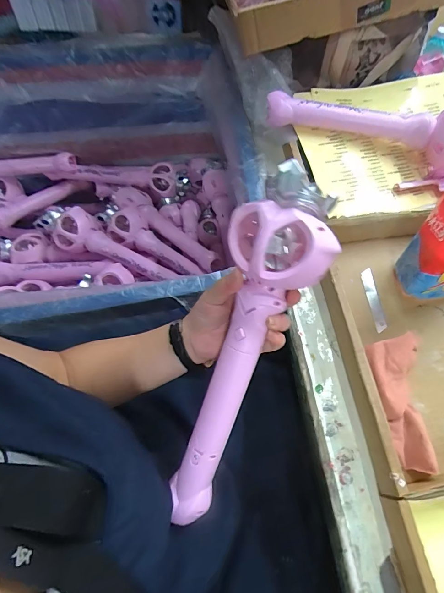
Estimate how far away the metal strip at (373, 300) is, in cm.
48.3
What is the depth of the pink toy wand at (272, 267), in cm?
32.6
